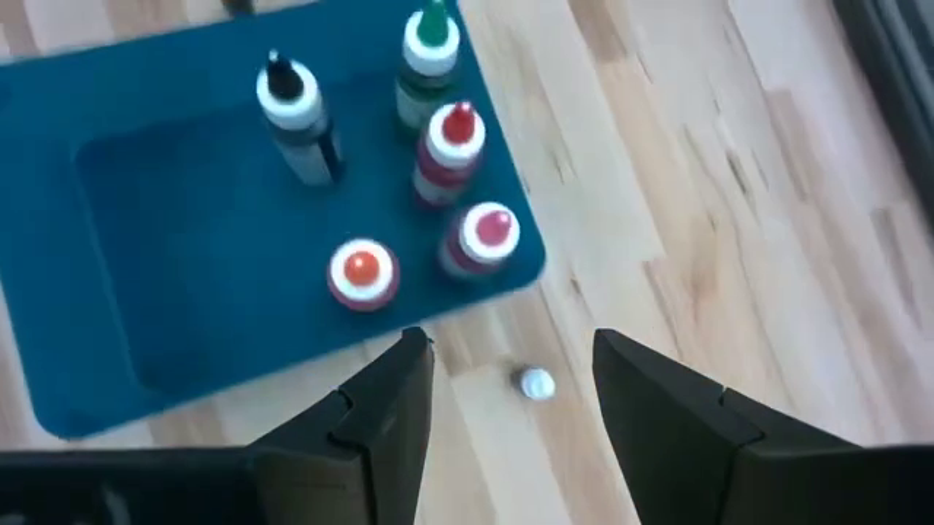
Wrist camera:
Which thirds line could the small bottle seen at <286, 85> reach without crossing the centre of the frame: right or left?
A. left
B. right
A.
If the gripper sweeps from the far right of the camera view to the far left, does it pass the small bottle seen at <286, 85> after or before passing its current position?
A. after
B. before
A.
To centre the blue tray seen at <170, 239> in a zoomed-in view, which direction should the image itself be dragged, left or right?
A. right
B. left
A.
